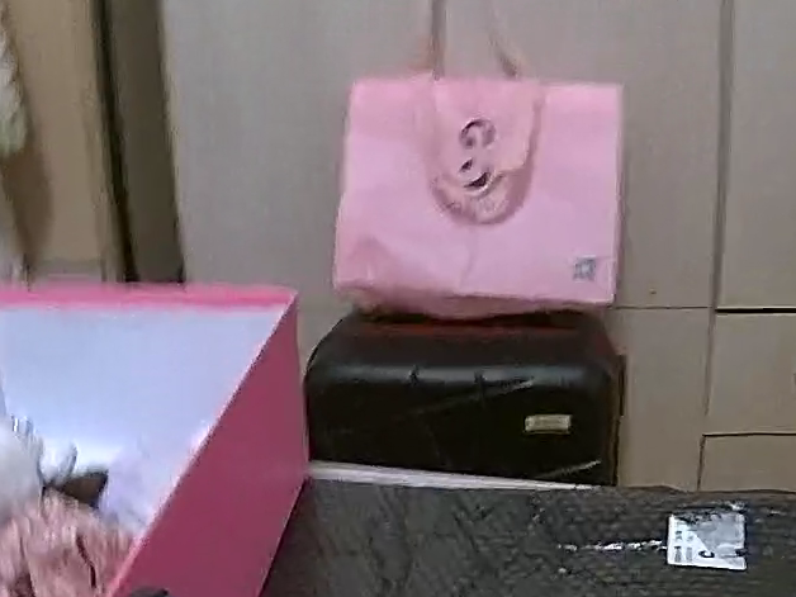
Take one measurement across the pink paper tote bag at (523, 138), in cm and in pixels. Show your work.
Physical size ≈ 31.5 cm
Edges: (348, 123), (619, 147)
Size in the image = √((619 − 348)² + (147 − 123)²) = 272 px
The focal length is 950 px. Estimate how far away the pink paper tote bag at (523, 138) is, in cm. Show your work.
Distance from the camera = focal length × physical size ÷ size in the image = 950 × 31.5 ÷ 272 = 110.0 cm
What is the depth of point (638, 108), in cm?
113.0
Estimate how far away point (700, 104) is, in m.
1.125
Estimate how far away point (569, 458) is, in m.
1.057
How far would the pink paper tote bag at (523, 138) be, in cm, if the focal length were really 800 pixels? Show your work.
Distance from the camera = focal length × physical size ÷ size in the image = 800 × 31.5 ÷ 272 = 92.6 cm
